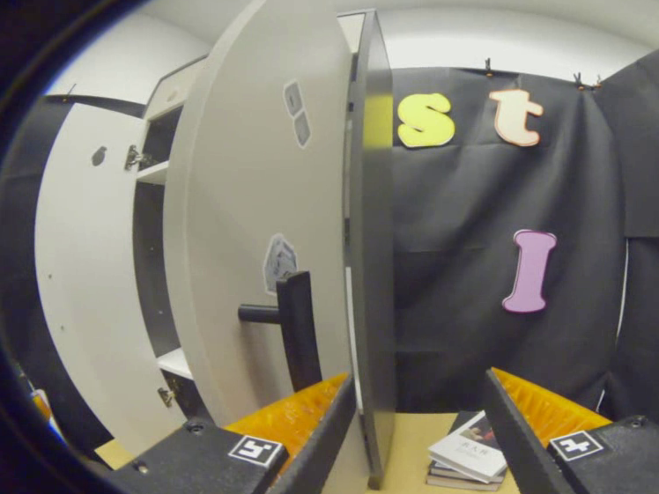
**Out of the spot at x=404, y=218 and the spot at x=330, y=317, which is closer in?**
The spot at x=330, y=317 is nearer.

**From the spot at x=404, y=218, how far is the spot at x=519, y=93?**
~723 millimeters

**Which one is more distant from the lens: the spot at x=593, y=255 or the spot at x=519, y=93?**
That would be the spot at x=519, y=93.

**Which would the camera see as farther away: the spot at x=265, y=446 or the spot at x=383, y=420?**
The spot at x=383, y=420 is the more distant one.

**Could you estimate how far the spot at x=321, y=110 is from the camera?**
Looks like 263 millimeters.

